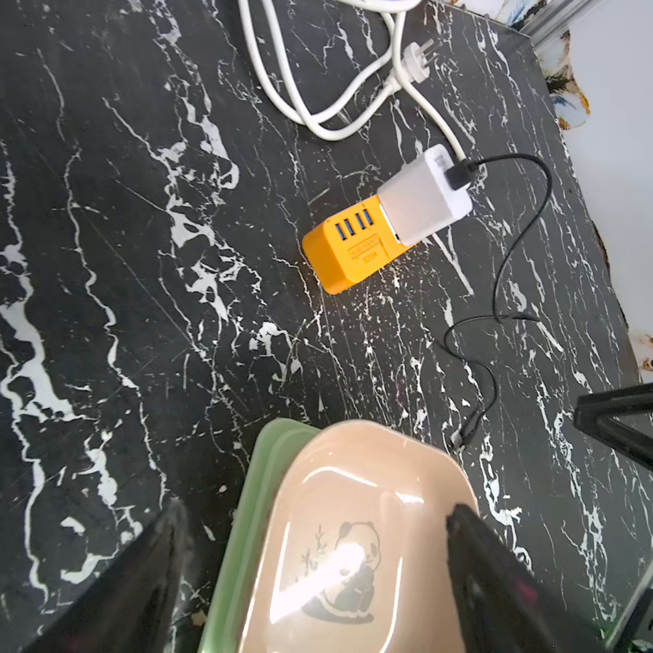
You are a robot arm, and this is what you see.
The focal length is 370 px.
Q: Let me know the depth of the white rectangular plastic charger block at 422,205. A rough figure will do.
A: 26 centimeters
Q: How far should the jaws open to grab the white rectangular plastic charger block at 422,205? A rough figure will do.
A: 5 centimeters
